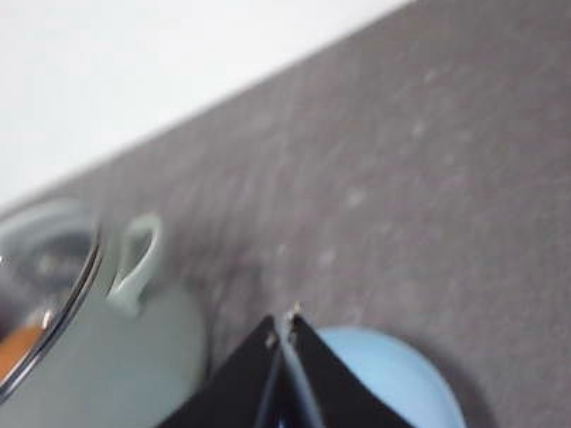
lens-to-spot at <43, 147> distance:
971 millimetres
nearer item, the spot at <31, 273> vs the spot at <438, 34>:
The spot at <31, 273>
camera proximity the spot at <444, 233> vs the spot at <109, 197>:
The spot at <444, 233>
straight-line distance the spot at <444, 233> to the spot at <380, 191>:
90 millimetres
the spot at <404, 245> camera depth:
460 millimetres
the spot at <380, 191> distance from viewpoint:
523 millimetres
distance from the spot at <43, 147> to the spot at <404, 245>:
695 millimetres
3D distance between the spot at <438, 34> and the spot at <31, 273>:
451 millimetres
